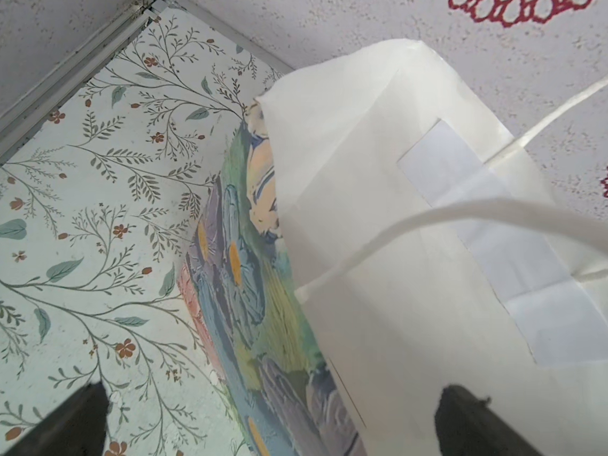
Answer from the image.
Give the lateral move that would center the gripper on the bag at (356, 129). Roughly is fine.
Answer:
right 53 mm
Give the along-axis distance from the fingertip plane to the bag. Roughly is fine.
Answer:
173 mm
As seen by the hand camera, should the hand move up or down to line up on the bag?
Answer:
up
